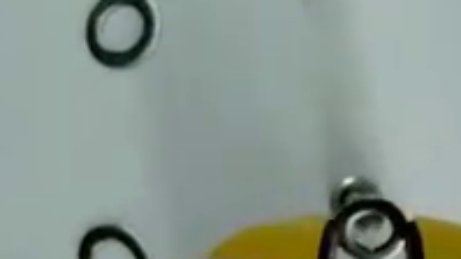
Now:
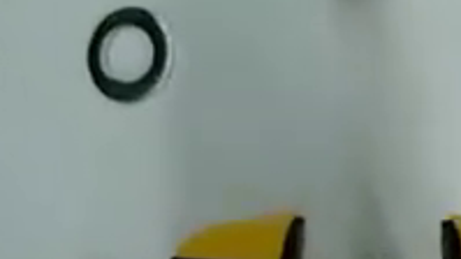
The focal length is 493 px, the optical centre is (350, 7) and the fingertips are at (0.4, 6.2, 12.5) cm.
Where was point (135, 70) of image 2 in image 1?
[128, 40]
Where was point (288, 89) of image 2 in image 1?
[257, 44]
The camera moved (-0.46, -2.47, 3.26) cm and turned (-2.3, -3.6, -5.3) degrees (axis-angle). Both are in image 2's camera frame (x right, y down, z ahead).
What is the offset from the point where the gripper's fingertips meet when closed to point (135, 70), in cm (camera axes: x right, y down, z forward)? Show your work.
Same point in image 1: (128, 40)
Lens distortion: large, but it mostly cancels out here
Without the rotation = (128, 40) rotated by (2.3, 3.6, 5.3) degrees = (163, 1)
Shift in y = 1 - 70 = -69 px
Pixels from centre = 1 - 7 = -6 px
Depth = (focal length · move down - pixels from centre · move ahead) / shift = (493 · (-2.47) - (-6) · 3.26) / (-69) = (-1217.71 - (-19.56)) / (-69) = -1198.15 / (-69) = 17.4 cm
Right of the camera ≈ -8.2 cm
Down from the camera ≈ 2.4 cm
Offset = (right, down, depth) - fingertips = (-8.2, 2.4, 17.4) - (0.4, 6.2, 12.5) = (-8.6, -3.8, 4.9) cm
Would closing now pinch that exact spot? no
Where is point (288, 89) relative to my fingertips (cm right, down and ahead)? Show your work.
Same point in image 1: (257, 44)
Lens distortion: small
Without the rotation = (257, 44) rotated by (2.3, 3.6, 5.3) degrees = (287, 17)
Shift in y = 17 - 89 = -72 px
Pixels from centre = 17 - 7 = 10 px
Depth = (focal length · move down - pixels from centre · move ahead) / shift = (493 · (-2.47) - 10 · 3.26) / (-72) = (-1217.71 - 32.6) / (-72) = -1250.31 / (-72) = 17.4 cm
Right of the camera = (x - centre x) · depth / focal length = (288 - 350) · 17.4 / 493 = -2.2 cm
Down from the camera = (y - centre y) · depth / focal length = (89 - 7) · 17.4 / 493 = 2.9 cm
Offset = (right, down, depth) - fingertips = (-2.2, 2.9, 17.4) - (0.4, 6.2, 12.5) = (-2.6, -3.3, 4.9) cm
Would closing now pinch that exact spot? no
